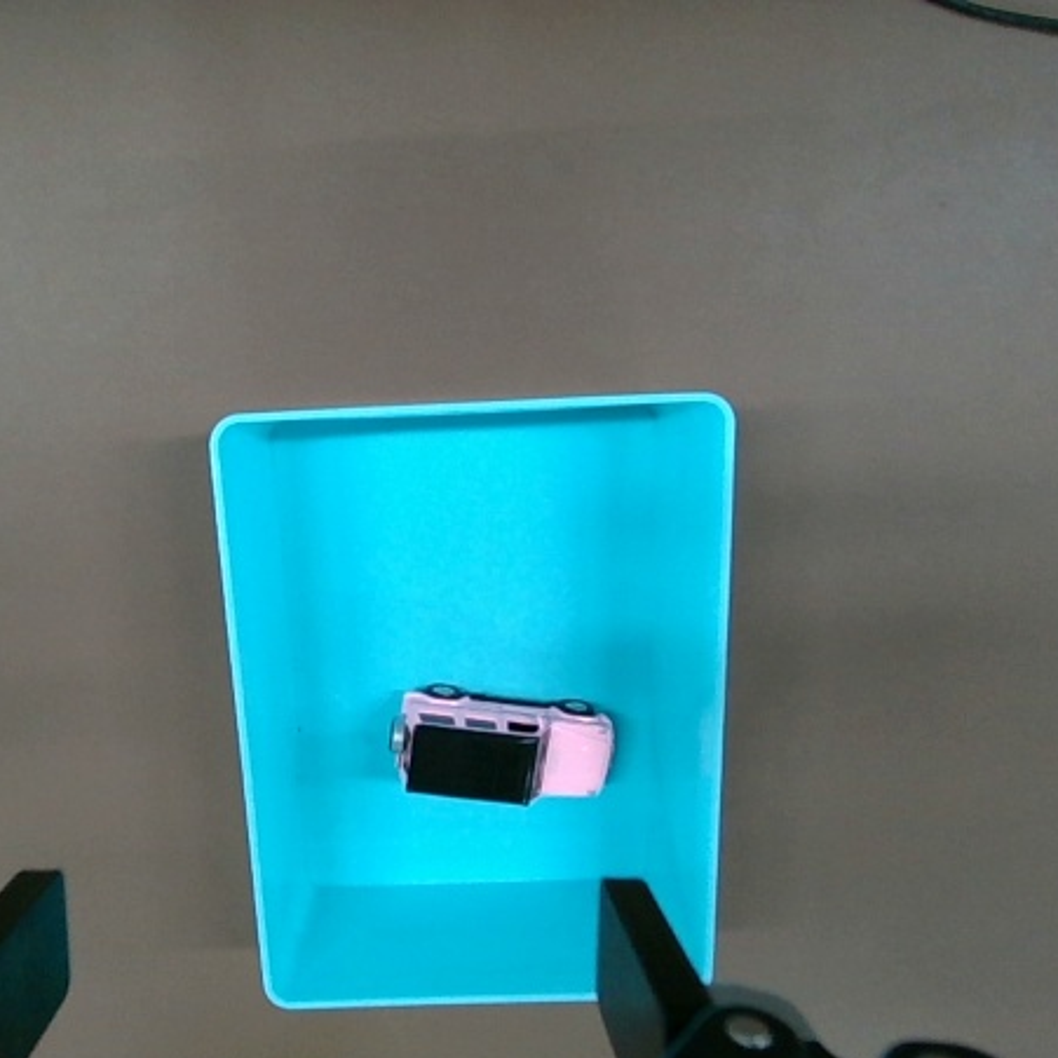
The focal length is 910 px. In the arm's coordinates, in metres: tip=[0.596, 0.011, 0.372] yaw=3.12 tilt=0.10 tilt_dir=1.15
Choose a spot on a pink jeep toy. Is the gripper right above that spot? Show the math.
Pink jeep toy: pixel (465, 744)
Going straight down, the gripper lands at: (399, 534)
Error right in the picture ≈ 0.036 m
Error up in the picture ≈ -0.110 m
Picture right, in the arm's axes = (cos(yaw), sin(yaw)) = (cos(3.12), sin(3.12)) = (-1.000, 0.022)
Picture up, in the arm's axes = (-sin(yaw), cos(yaw)) = (-0.022, -1.000)
Move = error right × picture right + error up × picture up = 0.036 × (-1.000, 0.022) + (-0.110) × (-0.022, -1.000) = (-0.034, 0.111) m
New position = tip + move = (0.596, 0.011) + (-0.034, 0.111) = (0.562, 0.122) m
Length of the move = √((-0.034)² + 0.111²) = 0.116 m
Lined up (within 0.02 m)? 0.116 ≥ 0.02, so no
